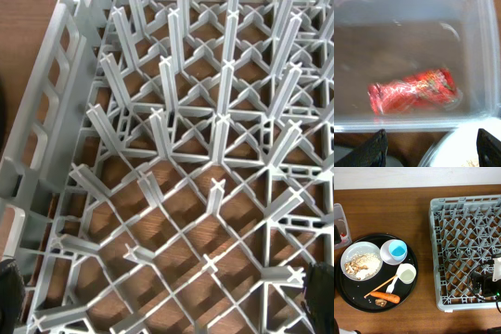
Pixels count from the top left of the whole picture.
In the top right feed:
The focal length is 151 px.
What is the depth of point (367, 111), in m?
0.245
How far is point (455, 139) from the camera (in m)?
0.224
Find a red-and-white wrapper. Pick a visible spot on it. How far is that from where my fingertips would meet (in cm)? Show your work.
Where the fingertips would meet: at (432, 137), depth ≈ 9.5 cm
Red-and-white wrapper: at (412, 90), depth ≈ 23.7 cm
Forward = object depth - fingertip depth = 23.7 - 9.5 = 14.2 cm
Right of the fingertips ≈ -3.3 cm
Down from the fingertips ≈ -2.3 cm
Total distance = √(forward² + right² + down²) = √(14.2² + (-3.3)² + (-2.3)²) = 14.8 cm
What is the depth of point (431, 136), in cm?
23.6
